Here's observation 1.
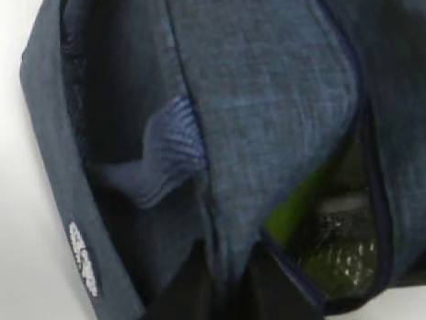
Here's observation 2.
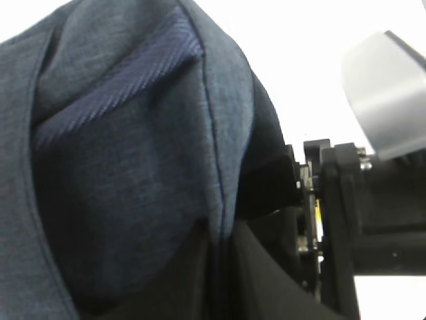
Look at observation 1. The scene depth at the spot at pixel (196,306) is 8.4 centimeters.
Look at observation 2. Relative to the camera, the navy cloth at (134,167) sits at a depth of 11.6 centimeters.
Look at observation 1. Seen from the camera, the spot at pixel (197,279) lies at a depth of 9.4 centimeters.
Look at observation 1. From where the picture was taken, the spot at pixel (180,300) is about 8.6 centimeters away.
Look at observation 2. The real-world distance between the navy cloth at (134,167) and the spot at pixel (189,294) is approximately 5.8 centimeters.
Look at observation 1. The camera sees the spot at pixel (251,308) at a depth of 8.4 centimeters.
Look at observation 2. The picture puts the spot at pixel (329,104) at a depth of 46.3 centimeters.
